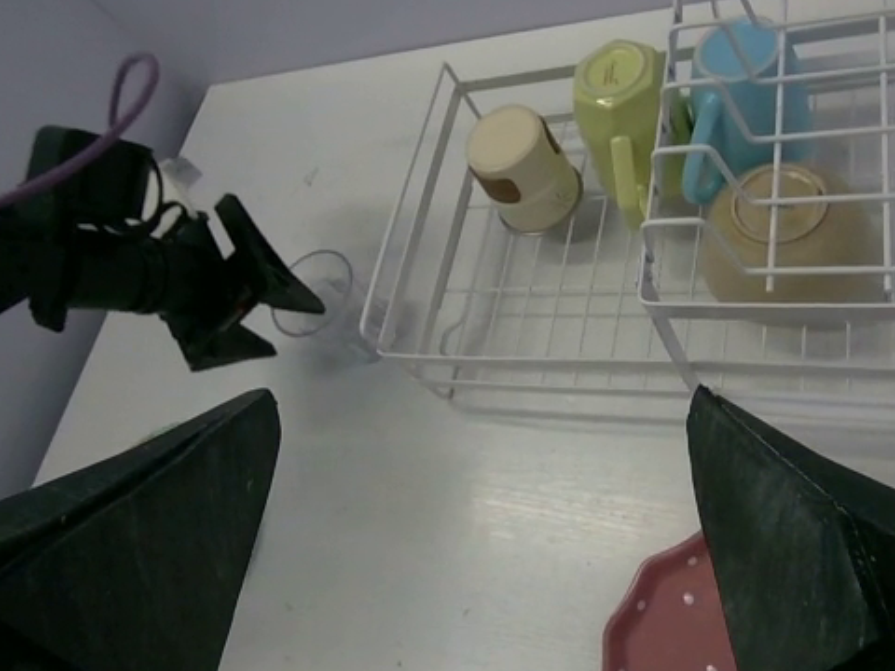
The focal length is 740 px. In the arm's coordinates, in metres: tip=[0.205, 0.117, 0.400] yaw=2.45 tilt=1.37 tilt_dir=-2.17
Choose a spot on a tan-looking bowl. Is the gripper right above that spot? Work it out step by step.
Tan-looking bowl: pixel (815, 233)
Where the gripper would land: (747, 607)
Offset right in the picture ≈ 0.082 m
Offset up in the picture ≈ 0.205 m
Picture right, in the arm's axes = (cos(yaw), sin(yaw)) = (cos(2.45), sin(2.45)) = (-0.770, 0.638)
Picture up, in the arm's axes = (-sin(yaw), cos(yaw)) = (-0.638, -0.770)
Move = offset right × picture right + offset up × picture up = 0.082 × (-0.770, 0.638) + 0.205 × (-0.638, -0.770) = (-0.194, -0.106) m
New position = tip + move = (0.205, 0.117) + (-0.194, -0.106) = (0.011, 0.011) m
Distance to move = √((-0.194)² + (-0.106)²) = 0.221 m
Lined up (within 0.02 m)? 0.221 ≥ 0.02, so no
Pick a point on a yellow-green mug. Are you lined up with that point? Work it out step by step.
Yellow-green mug: pixel (616, 79)
Where the gripper would land: (747, 607)
Offset right in the picture ≈ -0.022 m
Offset up in the picture ≈ 0.325 m
Picture right, in the arm's axes = (cos(yaw), sin(yaw)) = (cos(2.45), sin(2.45)) = (-0.770, 0.638)
Picture up, in the arm's axes = (-sin(yaw), cos(yaw)) = (-0.638, -0.770)
Move = offset right × picture right + offset up × picture up = -0.022 × (-0.770, 0.638) + 0.325 × (-0.638, -0.770) = (-0.190, -0.264) m
New position = tip + move = (0.205, 0.117) + (-0.190, -0.264) = (0.015, -0.147) m
Distance to move = √((-0.190)² + (-0.264)²) = 0.325 m
Lined up (within 0.02 m)? 0.325 ≥ 0.02, so no
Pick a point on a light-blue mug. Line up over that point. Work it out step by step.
Light-blue mug: pixel (716, 62)
Where the gripper would land: (747, 607)
Offset right in the picture ≈ 0.044 m (measured parallel to the ground, though from here the point appears left of the landing spot)
Offset up in the picture ≈ 0.322 m
Picture right, in the arm's axes = (cos(yaw), sin(yaw)) = (cos(2.45), sin(2.45)) = (-0.770, 0.638)
Picture up, in the arm's axes = (-sin(yaw), cos(yaw)) = (-0.638, -0.770)
Move = offset right × picture right + offset up × picture up = 0.044 × (-0.770, 0.638) + 0.322 × (-0.638, -0.770) = (-0.239, -0.220) m
New position = tip + move = (0.205, 0.117) + (-0.239, -0.220) = (-0.034, -0.103) m
Distance to move = √((-0.239)² + (-0.220)²) = 0.325 m
Already lined up (within 0.02 m)? 0.325 ≥ 0.02, so no
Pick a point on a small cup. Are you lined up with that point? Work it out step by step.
Small cup: pixel (521, 168)
Where the gripper would land: (747, 607)
Offset right in the picture ≈ -0.107 m
Offset up in the picture ≈ 0.301 m
Picture right, in the arm's axes = (cos(yaw), sin(yaw)) = (cos(2.45), sin(2.45)) = (-0.770, 0.638)
Picture up, in the arm's axes = (-sin(yaw), cos(yaw)) = (-0.638, -0.770)
Move = offset right × picture right + offset up × picture up = -0.107 × (-0.770, 0.638) + 0.301 × (-0.638, -0.770) = (-0.110, -0.300) m
New position = tip + move = (0.205, 0.117) + (-0.110, -0.300) = (0.095, -0.183) m
Distance to move = √((-0.110)² + (-0.300)²) = 0.320 m
Lined up (within 0.02 m)? 0.320 ≥ 0.02, so no
